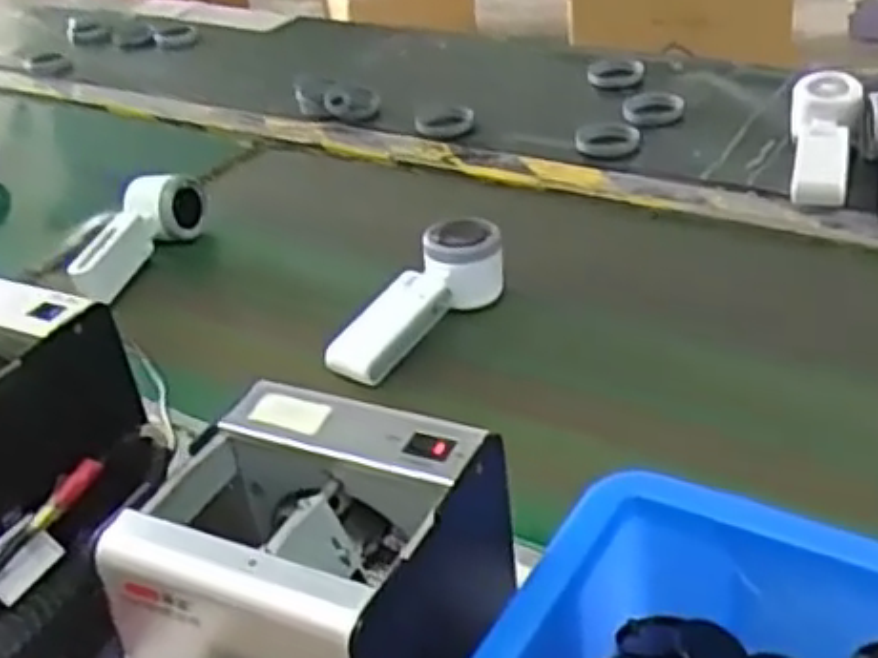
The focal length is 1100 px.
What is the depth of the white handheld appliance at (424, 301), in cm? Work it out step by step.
Opposite edges: (496, 224), (360, 383)
True span ≈ 15.2 cm
Span in the image = √((496 − 360)² + (383 − 224)²) = 209 px
Distance = focal length × true span / span in the image = 1100 × 15.2 / 209 = 80.0 cm
